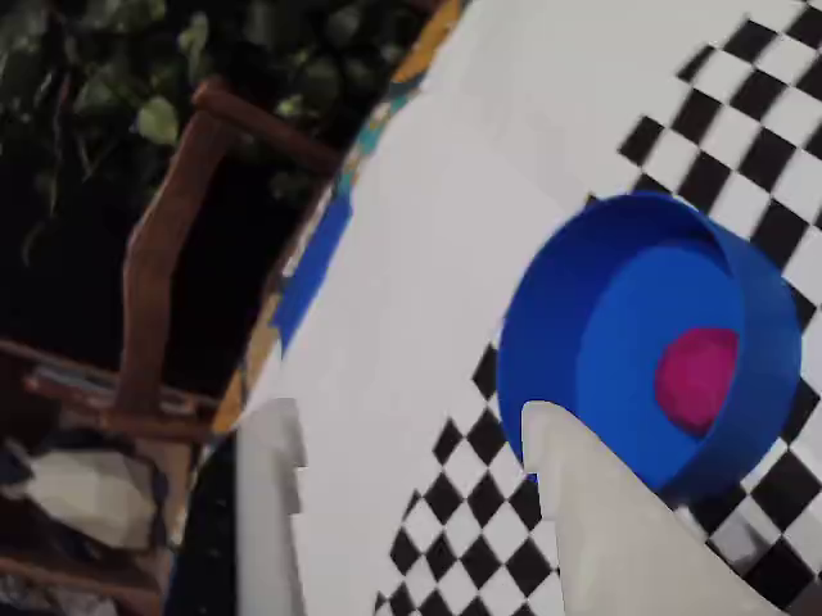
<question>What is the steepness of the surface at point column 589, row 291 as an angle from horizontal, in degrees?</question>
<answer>87</answer>
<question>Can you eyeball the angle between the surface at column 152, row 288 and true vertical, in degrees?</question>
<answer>1</answer>
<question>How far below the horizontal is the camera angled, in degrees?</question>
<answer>32</answer>
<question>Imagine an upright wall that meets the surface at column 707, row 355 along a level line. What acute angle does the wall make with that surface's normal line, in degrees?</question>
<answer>24</answer>
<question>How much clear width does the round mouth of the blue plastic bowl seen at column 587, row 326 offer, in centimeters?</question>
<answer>9.8</answer>
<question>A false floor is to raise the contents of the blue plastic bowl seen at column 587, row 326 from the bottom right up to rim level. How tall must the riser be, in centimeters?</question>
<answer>3.9</answer>
